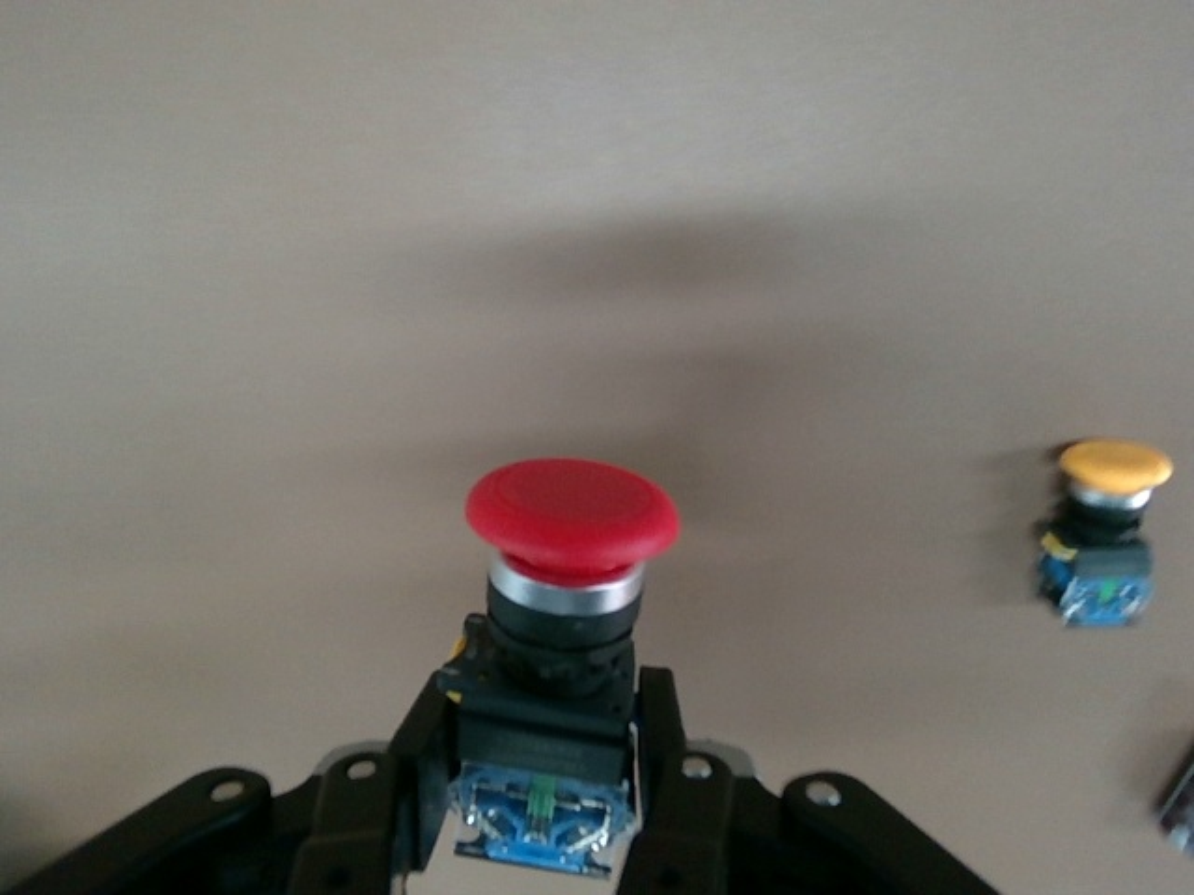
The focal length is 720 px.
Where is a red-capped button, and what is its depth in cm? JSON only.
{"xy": [569, 523], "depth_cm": 12.9}
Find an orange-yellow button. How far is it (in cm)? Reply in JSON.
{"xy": [1116, 467], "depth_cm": 30.4}
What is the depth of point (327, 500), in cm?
36.3
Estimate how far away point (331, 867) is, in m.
0.088
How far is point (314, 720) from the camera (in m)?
0.411
